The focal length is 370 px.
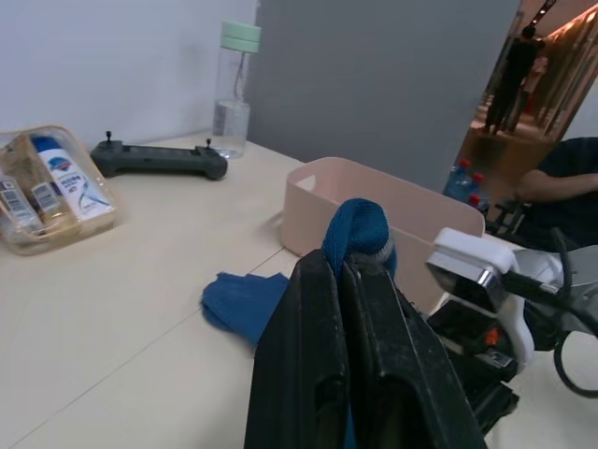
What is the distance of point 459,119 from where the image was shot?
76.6cm

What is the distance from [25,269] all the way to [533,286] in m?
0.454

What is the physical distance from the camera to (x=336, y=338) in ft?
0.206

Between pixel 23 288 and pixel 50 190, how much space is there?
11.9 centimetres

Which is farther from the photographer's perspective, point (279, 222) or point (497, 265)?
point (279, 222)

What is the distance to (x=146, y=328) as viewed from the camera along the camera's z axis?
0.334 meters

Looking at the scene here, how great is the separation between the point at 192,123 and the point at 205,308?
56.5cm

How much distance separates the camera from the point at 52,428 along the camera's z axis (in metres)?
0.244

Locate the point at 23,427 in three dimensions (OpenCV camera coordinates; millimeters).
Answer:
(-183, 134, 242)

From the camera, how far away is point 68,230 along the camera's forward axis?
16.13 inches

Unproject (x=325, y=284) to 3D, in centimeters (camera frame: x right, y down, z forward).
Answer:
(0.5, 1.2, 7.4)

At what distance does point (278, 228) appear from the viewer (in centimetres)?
52.4

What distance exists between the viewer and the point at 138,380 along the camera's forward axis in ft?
0.942

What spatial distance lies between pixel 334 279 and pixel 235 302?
0.965 feet

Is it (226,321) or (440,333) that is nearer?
(440,333)

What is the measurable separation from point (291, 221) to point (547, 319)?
0.946ft

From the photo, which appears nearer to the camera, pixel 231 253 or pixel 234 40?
pixel 231 253

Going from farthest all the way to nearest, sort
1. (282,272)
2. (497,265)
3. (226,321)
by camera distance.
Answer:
(282,272) → (226,321) → (497,265)

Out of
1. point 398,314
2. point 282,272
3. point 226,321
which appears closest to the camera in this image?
point 398,314

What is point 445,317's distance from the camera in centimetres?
26.1

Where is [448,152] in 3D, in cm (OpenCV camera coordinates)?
(32.5, -15.4, 79.4)

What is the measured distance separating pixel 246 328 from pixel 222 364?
36 mm

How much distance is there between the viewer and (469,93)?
743mm
